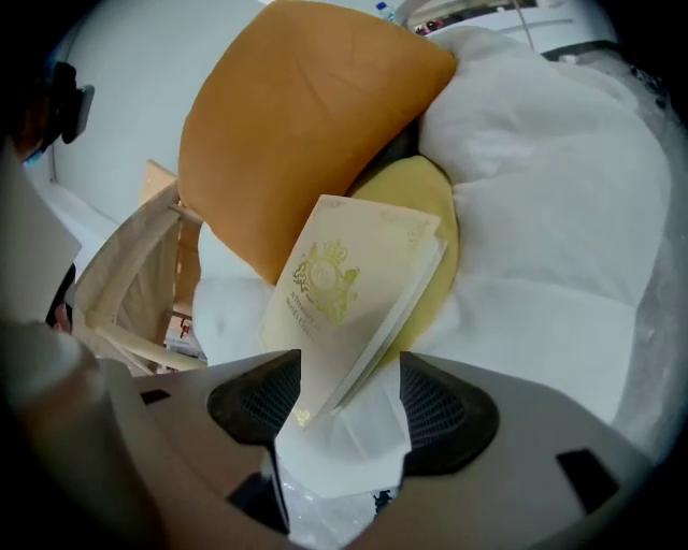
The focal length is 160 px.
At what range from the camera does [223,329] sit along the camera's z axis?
26.5 cm

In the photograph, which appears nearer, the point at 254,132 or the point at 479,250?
the point at 479,250

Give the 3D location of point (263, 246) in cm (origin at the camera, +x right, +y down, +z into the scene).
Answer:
(-14.0, -4.5, 25.7)

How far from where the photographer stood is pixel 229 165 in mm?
181

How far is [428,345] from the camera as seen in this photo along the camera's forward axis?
124 millimetres

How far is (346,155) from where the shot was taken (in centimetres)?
17.5

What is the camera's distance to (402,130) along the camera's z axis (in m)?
0.182

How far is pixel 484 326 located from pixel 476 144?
0.543 ft

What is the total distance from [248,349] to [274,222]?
22.0 cm

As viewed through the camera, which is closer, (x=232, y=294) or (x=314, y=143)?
(x=314, y=143)

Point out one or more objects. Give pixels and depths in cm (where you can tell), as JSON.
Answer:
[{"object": "orange pillow", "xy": [301, 118]}, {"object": "cream book", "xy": [349, 295]}, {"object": "white padded seat", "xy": [547, 216]}, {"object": "yellow cushion", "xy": [435, 204], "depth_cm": 14.9}]

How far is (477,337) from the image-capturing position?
10.0 cm

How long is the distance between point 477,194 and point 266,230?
0.896 ft

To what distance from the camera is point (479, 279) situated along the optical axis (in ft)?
0.356

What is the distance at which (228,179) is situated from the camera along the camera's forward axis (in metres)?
0.192

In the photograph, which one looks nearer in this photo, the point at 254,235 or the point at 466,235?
the point at 466,235

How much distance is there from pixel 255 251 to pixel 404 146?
12.04 inches

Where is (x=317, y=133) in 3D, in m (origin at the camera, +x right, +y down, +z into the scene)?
(-0.034, -0.167, 0.158)
